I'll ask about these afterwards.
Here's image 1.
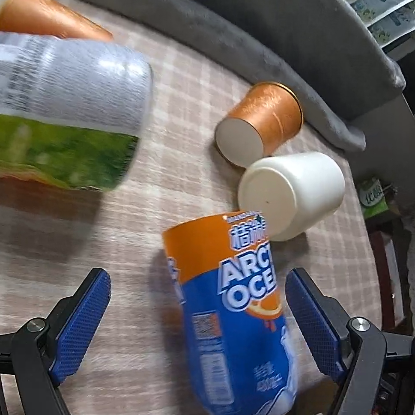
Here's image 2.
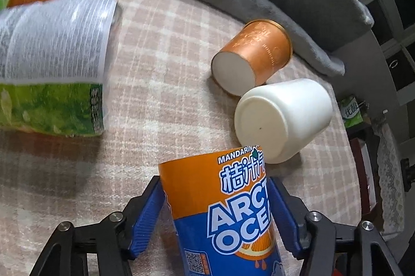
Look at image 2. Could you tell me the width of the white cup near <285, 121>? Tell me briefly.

Width-wise, the white cup near <285, 121> comes in at 2.6 inches.

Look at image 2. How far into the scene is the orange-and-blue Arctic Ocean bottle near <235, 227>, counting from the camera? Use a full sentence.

The camera is separated from the orange-and-blue Arctic Ocean bottle near <235, 227> by 3.2 inches.

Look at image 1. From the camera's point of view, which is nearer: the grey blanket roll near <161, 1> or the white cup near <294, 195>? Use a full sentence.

In the comparison between the grey blanket roll near <161, 1> and the white cup near <294, 195>, the closer to the camera is the white cup.

